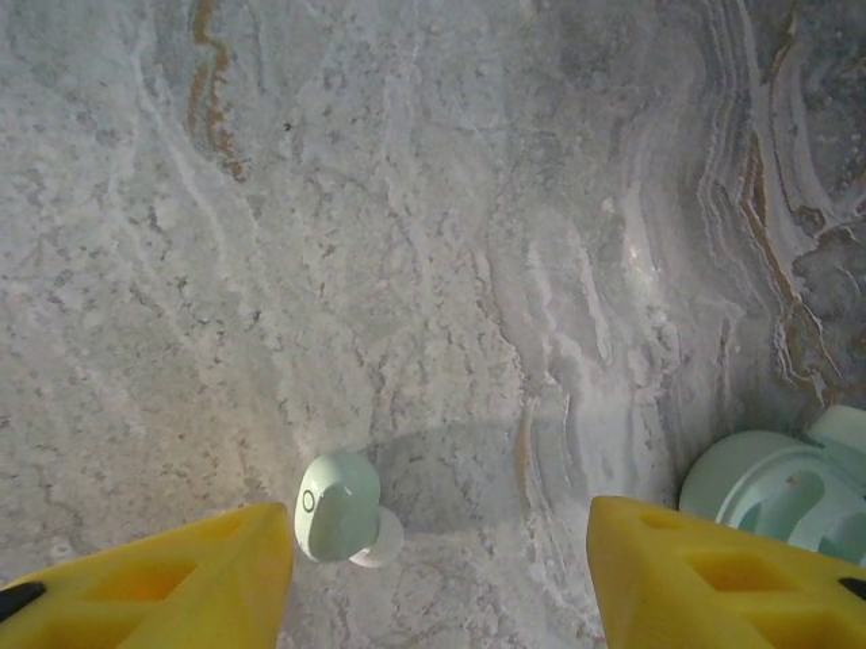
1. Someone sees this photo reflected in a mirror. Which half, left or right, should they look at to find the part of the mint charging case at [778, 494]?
left
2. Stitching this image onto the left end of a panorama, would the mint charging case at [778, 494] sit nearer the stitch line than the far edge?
yes
